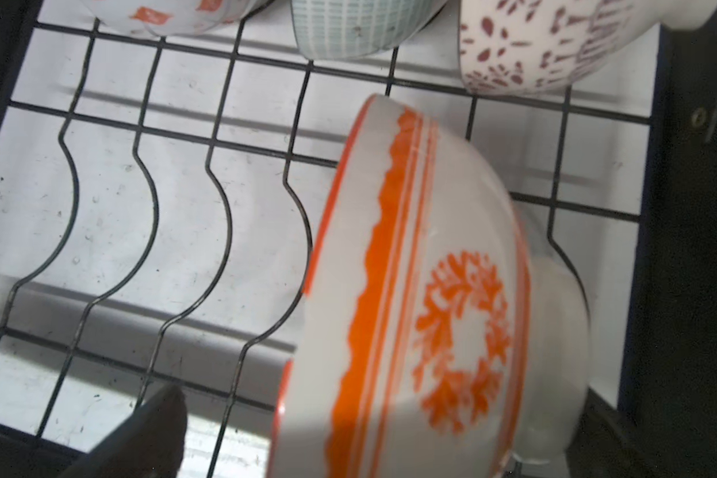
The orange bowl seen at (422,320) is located 43 millimeters from the end effector's fingertips.
